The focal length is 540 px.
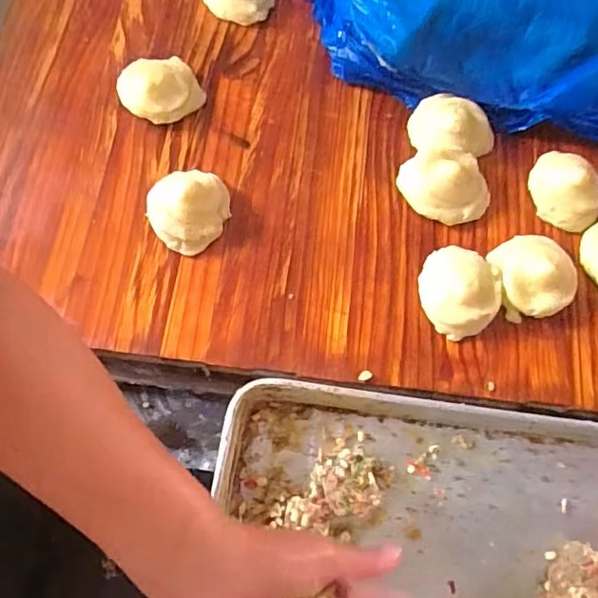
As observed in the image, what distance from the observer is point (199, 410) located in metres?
0.52

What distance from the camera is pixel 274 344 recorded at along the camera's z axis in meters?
0.50

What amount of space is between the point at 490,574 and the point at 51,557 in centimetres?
38.8

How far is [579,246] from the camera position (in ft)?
1.77

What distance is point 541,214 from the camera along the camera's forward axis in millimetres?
546

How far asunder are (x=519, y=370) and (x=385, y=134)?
28.3 cm

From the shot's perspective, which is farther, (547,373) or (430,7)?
(430,7)

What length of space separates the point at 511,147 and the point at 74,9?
0.52 m

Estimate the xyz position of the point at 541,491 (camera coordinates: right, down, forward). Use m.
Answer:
(0.221, 0.176, 0.476)

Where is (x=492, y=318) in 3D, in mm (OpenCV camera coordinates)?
(181, 18, 494)

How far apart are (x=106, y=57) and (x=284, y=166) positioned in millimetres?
247

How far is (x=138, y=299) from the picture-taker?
0.51 meters

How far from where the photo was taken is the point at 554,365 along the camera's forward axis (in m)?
0.49

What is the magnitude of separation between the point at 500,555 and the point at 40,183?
0.57 metres

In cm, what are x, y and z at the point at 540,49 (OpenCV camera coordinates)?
(24.9, -25.6, 55.4)

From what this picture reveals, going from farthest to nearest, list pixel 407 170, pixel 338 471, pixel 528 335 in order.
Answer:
pixel 407 170, pixel 528 335, pixel 338 471

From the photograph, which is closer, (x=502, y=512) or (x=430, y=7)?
(x=502, y=512)

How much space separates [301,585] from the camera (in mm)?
294

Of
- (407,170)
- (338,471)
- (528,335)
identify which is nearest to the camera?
(338,471)

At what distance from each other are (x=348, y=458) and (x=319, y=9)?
0.51 m

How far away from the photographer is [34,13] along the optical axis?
2.109 ft

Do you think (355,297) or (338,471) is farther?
(355,297)

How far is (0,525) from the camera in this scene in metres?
0.48
